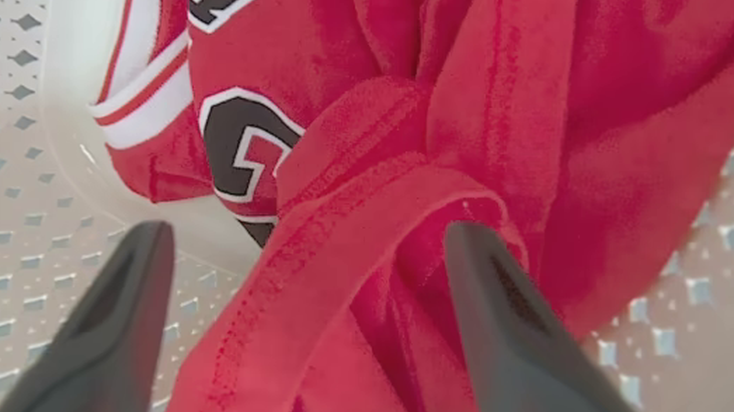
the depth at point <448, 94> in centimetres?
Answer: 14.8 cm
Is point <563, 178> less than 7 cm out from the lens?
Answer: No
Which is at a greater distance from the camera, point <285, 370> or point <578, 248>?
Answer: Point <578, 248>
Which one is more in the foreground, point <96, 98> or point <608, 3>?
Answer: Point <608, 3>
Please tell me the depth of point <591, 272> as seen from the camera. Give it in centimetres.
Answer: 15.7 cm
